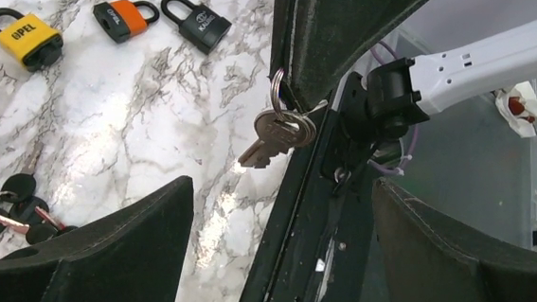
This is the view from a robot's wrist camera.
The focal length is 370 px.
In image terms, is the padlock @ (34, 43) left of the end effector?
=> Yes
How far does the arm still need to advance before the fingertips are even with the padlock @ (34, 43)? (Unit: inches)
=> 9.0
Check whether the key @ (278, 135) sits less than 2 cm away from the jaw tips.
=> No
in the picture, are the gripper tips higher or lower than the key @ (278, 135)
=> Lower
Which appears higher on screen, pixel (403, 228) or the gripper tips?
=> The gripper tips
